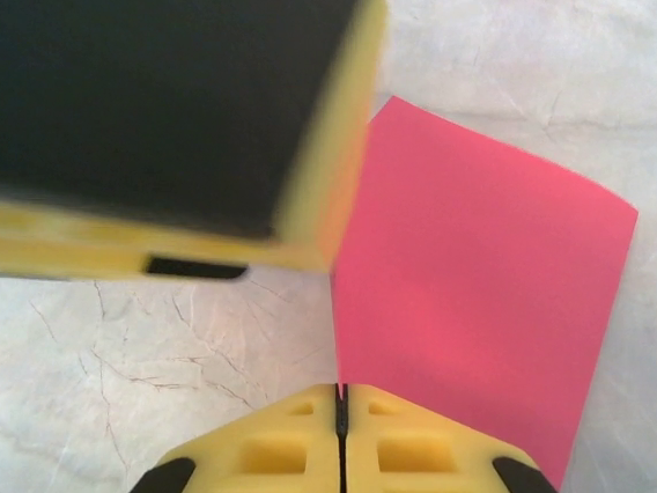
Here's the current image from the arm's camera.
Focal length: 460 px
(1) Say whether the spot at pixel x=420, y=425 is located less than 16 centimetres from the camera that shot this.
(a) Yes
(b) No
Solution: (a) Yes
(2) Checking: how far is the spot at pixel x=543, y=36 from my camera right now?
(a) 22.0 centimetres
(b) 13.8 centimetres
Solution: (a) 22.0 centimetres
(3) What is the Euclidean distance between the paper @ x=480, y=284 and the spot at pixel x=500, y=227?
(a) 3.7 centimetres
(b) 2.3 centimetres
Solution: (b) 2.3 centimetres
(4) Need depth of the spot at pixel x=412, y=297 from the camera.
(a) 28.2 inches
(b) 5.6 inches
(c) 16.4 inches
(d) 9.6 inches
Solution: (b) 5.6 inches
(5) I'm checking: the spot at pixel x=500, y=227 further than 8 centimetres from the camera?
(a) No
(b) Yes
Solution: (b) Yes
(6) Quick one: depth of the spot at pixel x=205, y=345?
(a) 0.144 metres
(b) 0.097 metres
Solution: (a) 0.144 metres
